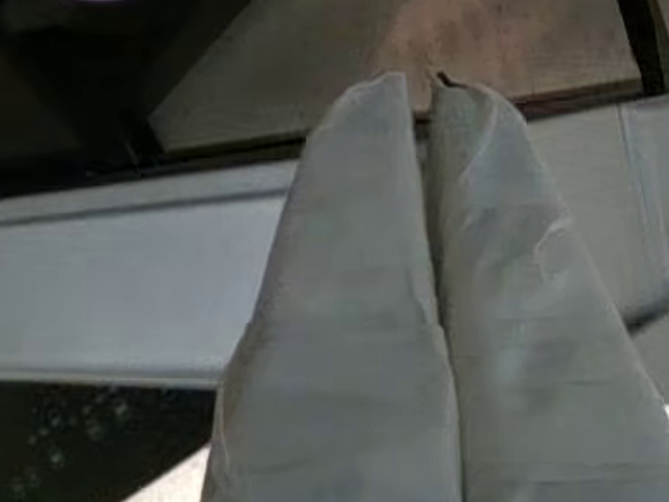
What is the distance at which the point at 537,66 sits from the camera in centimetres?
43.8

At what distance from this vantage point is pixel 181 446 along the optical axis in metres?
0.589

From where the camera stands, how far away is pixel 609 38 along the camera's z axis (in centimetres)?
41.9

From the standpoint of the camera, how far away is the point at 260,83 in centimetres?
51.9

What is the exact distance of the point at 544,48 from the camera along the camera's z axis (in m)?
0.436
